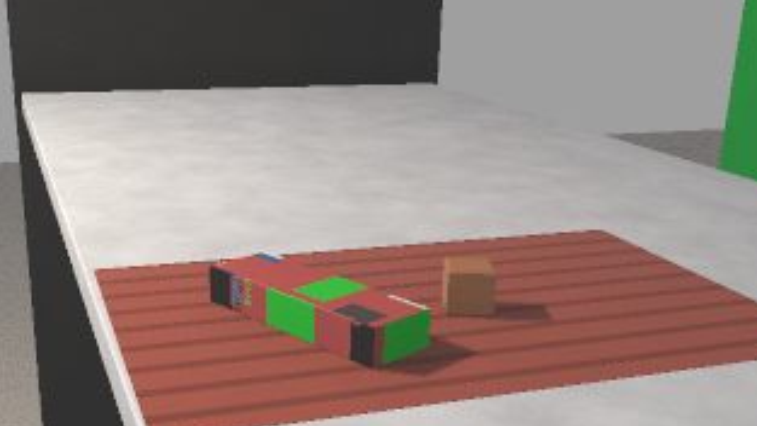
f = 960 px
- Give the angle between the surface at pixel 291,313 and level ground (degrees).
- 89°
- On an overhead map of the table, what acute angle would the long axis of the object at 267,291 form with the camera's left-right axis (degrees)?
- 43°
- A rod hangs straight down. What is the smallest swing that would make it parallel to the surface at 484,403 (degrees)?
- 89°
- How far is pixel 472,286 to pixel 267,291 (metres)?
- 0.131 meters
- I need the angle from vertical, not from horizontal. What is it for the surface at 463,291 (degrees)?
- 0°
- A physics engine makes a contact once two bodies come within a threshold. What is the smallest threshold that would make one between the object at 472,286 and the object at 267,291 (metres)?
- 0.049 meters
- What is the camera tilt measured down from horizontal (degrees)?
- 15°
